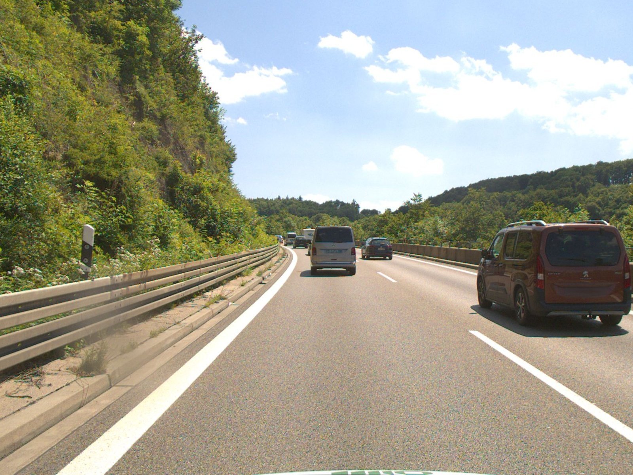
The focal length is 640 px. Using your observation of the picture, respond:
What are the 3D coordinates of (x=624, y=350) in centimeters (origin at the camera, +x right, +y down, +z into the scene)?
(428, 150, 869)

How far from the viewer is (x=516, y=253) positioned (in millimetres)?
11956

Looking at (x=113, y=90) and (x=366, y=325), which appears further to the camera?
(x=113, y=90)

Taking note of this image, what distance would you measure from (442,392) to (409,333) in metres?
4.02

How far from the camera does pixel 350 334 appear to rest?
1021cm

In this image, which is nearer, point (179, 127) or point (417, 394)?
point (417, 394)

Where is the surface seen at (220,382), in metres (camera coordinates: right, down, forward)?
(-1.02, 1.47, 6.89)

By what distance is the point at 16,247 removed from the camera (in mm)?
10113

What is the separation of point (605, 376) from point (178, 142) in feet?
115

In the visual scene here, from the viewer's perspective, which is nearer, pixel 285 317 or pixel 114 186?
pixel 285 317

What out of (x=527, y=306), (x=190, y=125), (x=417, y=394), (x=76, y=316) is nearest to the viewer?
(x=417, y=394)

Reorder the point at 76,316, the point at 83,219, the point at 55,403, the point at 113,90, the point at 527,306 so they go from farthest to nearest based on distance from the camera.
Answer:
the point at 113,90 > the point at 83,219 > the point at 527,306 > the point at 76,316 > the point at 55,403

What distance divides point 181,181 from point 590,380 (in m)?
29.3

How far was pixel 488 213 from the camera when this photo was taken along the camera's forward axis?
7161cm

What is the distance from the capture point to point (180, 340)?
964 centimetres

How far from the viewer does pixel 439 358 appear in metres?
8.16

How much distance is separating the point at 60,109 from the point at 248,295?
6.34 meters

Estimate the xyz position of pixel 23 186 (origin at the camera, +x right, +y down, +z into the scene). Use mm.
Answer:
(-4948, -822, 11043)

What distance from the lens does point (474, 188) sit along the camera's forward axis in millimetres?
70644

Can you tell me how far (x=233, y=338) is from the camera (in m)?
9.88

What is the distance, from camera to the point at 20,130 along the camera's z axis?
11.7m

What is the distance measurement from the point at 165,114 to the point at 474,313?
29048 millimetres

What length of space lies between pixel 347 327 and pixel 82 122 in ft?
32.4
